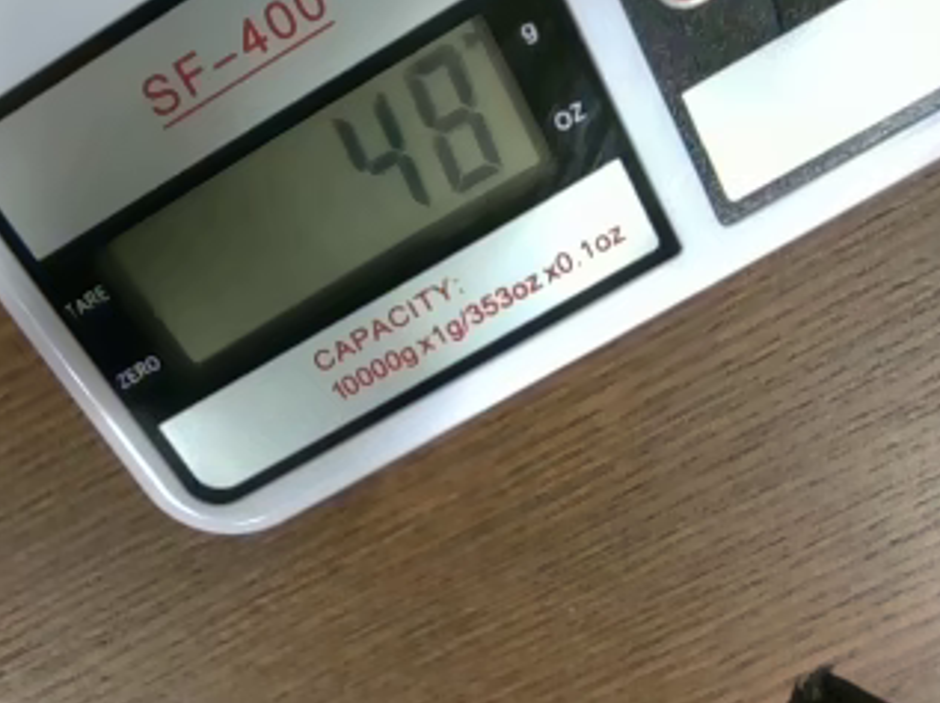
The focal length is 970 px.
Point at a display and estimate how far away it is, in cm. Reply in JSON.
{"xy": [419, 149], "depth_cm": 11.1}
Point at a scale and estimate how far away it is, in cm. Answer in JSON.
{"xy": [333, 167], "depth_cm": 11.1}
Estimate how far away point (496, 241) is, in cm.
11.5
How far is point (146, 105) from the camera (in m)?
0.108
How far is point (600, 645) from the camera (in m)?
0.146
